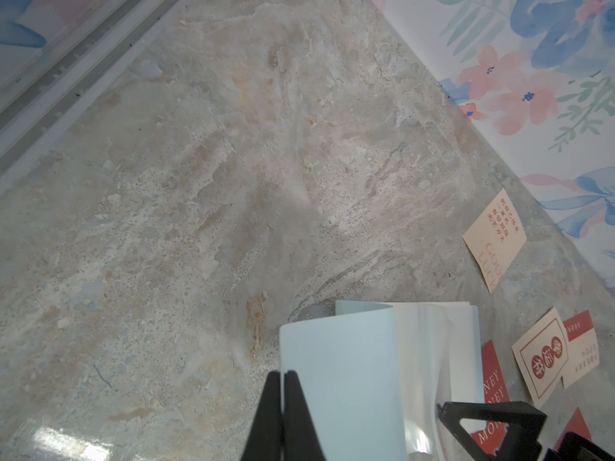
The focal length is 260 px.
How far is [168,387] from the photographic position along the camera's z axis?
7.33 inches

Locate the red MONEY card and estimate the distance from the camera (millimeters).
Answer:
[494, 385], 375 millimeters

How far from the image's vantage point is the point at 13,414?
142 mm

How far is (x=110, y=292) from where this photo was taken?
0.576ft

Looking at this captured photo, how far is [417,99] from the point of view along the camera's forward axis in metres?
0.380

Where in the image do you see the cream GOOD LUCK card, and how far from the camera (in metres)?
(494, 239), 0.420 metres

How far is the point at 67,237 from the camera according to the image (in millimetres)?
167

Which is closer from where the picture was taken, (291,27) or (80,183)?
(80,183)

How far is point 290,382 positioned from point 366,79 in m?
0.346

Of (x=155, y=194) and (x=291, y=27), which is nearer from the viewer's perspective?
(x=155, y=194)

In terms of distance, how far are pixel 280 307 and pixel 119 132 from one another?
0.193 meters

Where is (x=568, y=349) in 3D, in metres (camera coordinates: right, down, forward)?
(0.442, 0.190, 0.484)

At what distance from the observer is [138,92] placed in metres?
0.203

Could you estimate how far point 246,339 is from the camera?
0.219 metres

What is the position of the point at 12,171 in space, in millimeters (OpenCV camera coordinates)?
(-208, -39, 161)

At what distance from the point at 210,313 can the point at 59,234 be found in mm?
121

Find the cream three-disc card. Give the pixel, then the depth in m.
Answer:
[541,359], 0.438 m

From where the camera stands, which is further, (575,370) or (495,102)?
(575,370)

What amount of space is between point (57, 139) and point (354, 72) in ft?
1.018

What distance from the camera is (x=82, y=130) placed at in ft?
0.591
